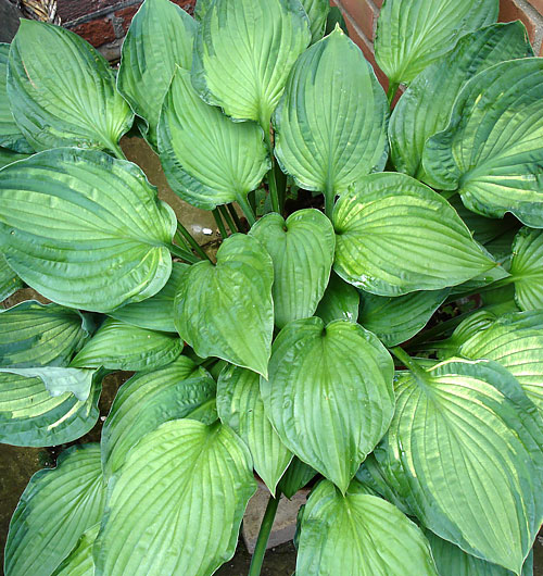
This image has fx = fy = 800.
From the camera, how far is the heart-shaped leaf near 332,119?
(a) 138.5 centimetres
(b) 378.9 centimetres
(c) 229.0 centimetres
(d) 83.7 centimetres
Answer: (d) 83.7 centimetres
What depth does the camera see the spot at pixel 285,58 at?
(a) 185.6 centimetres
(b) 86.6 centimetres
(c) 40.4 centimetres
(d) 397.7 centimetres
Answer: (b) 86.6 centimetres
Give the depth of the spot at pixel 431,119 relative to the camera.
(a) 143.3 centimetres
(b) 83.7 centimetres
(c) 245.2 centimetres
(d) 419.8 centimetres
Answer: (b) 83.7 centimetres
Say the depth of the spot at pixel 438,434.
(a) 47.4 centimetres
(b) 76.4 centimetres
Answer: (b) 76.4 centimetres
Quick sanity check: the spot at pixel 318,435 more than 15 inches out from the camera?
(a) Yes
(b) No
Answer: (a) Yes
